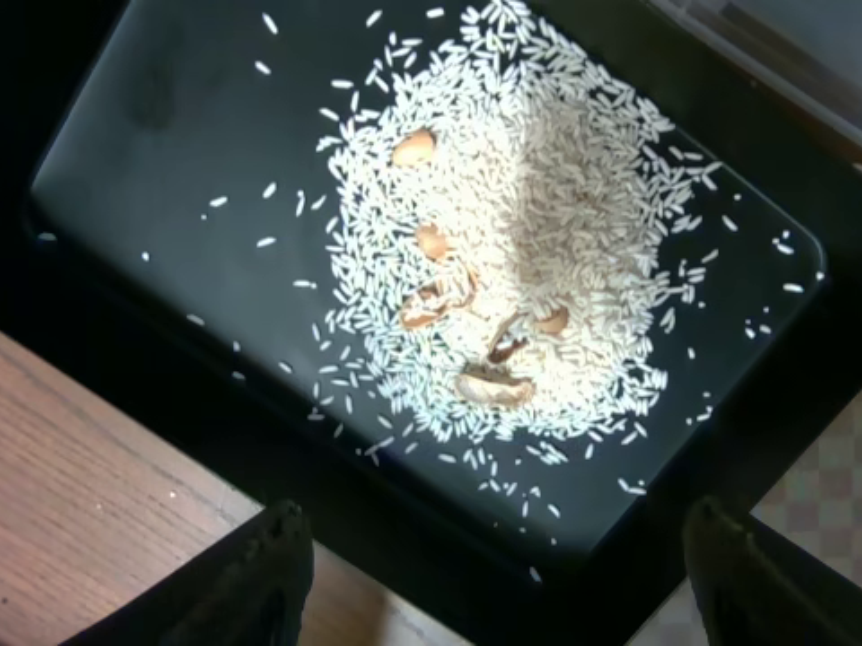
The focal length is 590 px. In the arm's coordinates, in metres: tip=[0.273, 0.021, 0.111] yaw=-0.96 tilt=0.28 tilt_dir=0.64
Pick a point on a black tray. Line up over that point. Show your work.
Black tray: pixel (60, 296)
Where the gripper would land: (493, 361)
Error right in the image ≈ -0.150 m
Error up in the image ≈ 0.023 m
Image right, in the arm's axes = (cos(yaw), sin(yaw)) = (cos(-0.96), sin(-0.96)) = (0.574, -0.819)
Image up, in the arm's axes = (-sin(yaw), cos(yaw)) = (0.819, 0.574)
Move = error right × image right + error up × image up = -0.150 × (0.574, -0.819) + 0.023 × (0.819, 0.574) = (-0.067, 0.136) m
Target = tip + move = (0.273, 0.021) + (-0.067, 0.136) = (0.206, 0.157) m
Distance to move = √((-0.067)² + 0.136²) = 0.152 m
Lined up already (within 0.02 m)? 0.152 ≥ 0.02, so no
